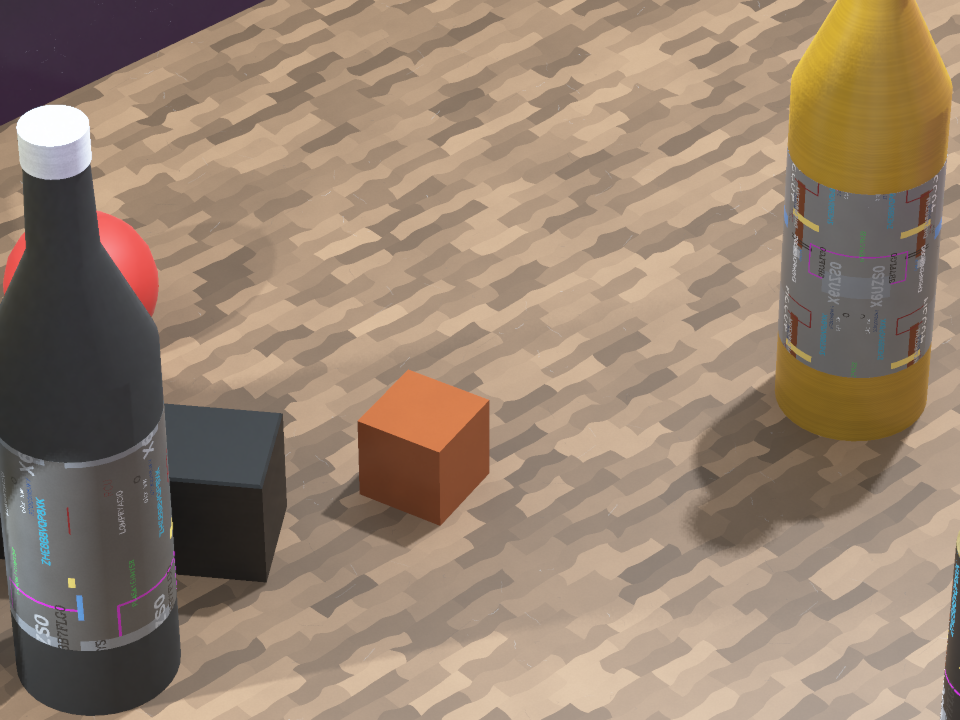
Of the two, the surface at (2, 280) and the bottle seen at (82, 449), the farther is the surface at (2, 280).
The cube seen at (424, 447) lies at roughly 1.9 m from the camera.
The scene depth at the surface at (566, 506) is 1.9 m.
The image puts the surface at (902, 273) at a depth of 1.9 m.
The camera is separated from the surface at (141, 474) by 1.8 m.
The surface at (847, 488) has a depth from the camera of 2.0 m.
Taking depth into account, the bottle seen at (82, 449) and the cube seen at (424, 447) are 0.2 m apart.
